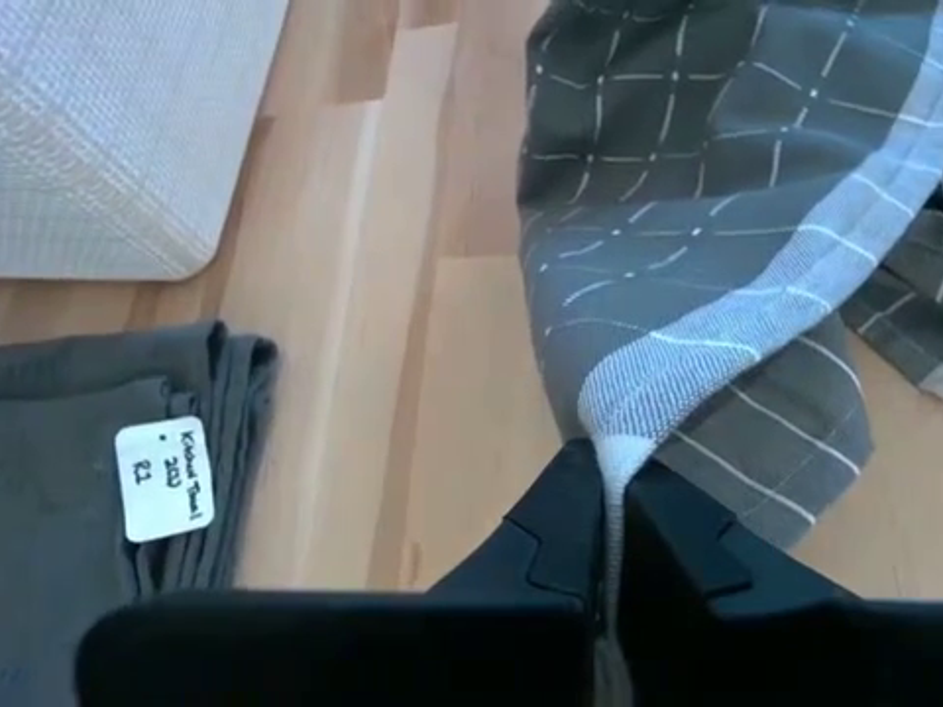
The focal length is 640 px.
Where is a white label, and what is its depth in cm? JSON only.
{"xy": [164, 454], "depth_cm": 27.7}
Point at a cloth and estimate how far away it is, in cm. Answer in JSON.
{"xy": [14, 562], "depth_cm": 28.3}
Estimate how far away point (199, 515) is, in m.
0.273
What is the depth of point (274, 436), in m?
0.303
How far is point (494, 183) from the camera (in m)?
0.333
